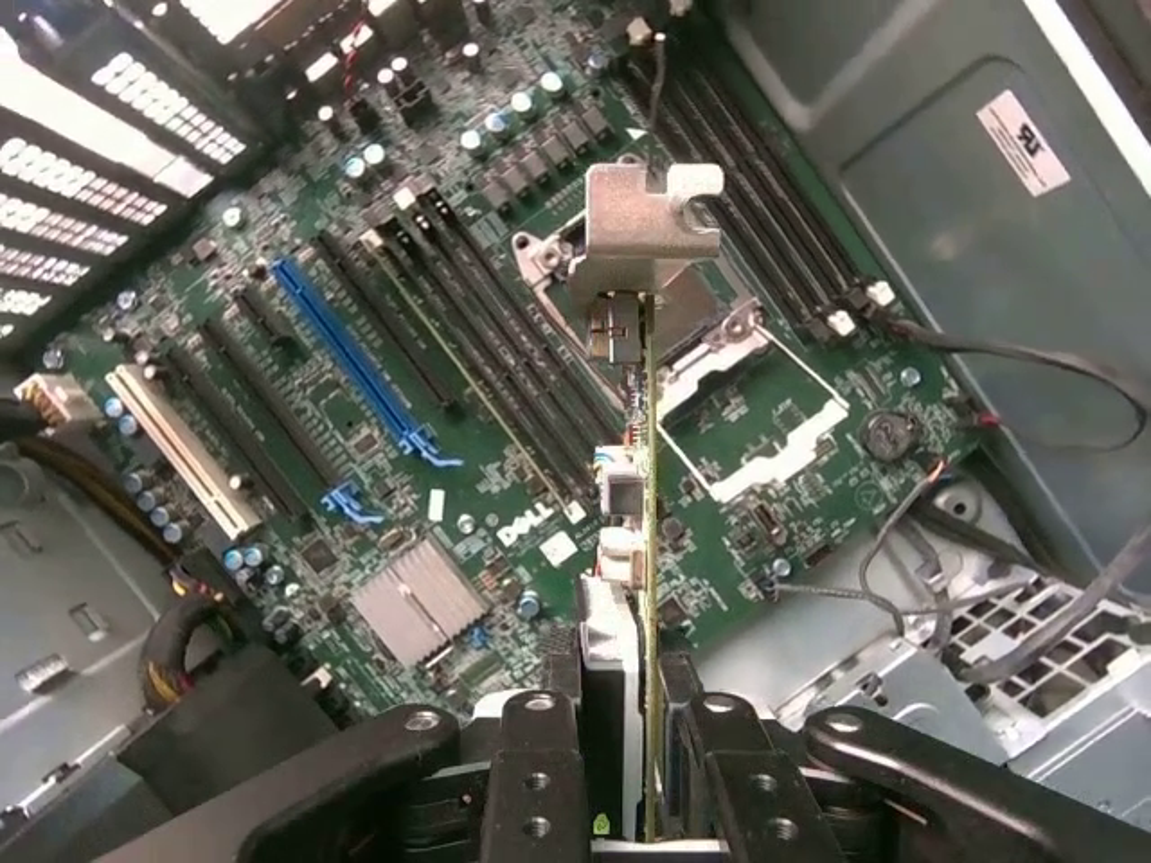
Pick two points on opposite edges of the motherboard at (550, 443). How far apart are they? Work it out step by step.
True span ≈ 27.6 cm
Edges: (318, 111), (691, 645)
Apparent span = √((691 - 318)² + (645 - 111)²) = 651 px
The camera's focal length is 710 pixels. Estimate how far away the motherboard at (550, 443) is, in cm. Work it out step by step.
Distance from the camera = focal length × true span / apparent span = 710 × 27.6 / 651 = 30.1 cm
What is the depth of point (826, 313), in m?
0.299
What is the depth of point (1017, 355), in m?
0.233
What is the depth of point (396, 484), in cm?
31.0
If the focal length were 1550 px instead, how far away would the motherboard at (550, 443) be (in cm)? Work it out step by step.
Distance from the camera = focal length × true span / apparent span = 1550 × 27.6 / 651 = 65.7 cm
